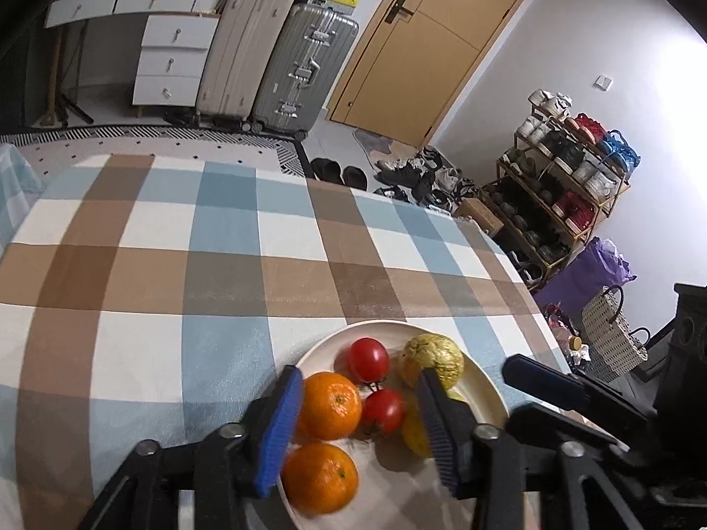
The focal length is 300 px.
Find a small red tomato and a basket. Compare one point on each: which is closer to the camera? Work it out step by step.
Small red tomato: at (367, 358), depth ≈ 20.2 cm
Basket: at (606, 330), depth ≈ 81.9 cm
Compare the depths: 20.2 < 81.9
Answer: small red tomato
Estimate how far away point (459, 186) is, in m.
1.870
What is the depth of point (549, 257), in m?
1.353
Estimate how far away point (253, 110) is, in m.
1.263
